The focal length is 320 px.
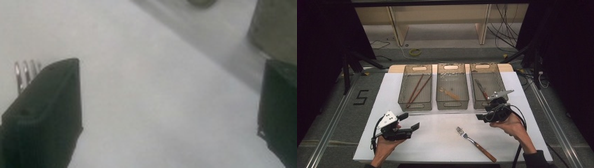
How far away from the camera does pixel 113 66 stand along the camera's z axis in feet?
0.696

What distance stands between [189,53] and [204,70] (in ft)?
0.050

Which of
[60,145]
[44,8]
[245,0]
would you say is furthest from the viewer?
[44,8]

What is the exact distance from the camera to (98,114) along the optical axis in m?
0.203

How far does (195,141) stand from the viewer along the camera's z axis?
19.0 cm

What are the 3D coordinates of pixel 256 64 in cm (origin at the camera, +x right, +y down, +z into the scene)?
(6.7, -1.2, 19.9)

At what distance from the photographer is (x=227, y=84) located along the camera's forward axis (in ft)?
0.648

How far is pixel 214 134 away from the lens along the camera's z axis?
0.189 m

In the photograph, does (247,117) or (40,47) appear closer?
(247,117)

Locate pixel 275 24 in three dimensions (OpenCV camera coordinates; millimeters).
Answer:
(66, -31, 165)

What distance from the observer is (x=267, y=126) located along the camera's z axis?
99mm

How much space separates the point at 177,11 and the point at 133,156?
10.2 cm

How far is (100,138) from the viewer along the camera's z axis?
198 mm

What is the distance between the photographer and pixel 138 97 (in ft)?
0.666

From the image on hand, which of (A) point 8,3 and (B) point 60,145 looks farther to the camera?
(A) point 8,3

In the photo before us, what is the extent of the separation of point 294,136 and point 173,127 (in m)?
0.113

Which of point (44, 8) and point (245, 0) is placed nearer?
point (245, 0)

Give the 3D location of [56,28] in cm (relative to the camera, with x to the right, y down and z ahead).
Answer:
(-6.7, -4.1, 22.8)

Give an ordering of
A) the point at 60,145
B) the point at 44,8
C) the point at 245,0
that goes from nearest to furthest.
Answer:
the point at 60,145
the point at 245,0
the point at 44,8

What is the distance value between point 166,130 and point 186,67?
0.138 feet

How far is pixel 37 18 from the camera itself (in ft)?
0.764

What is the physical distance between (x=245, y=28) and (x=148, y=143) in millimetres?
97
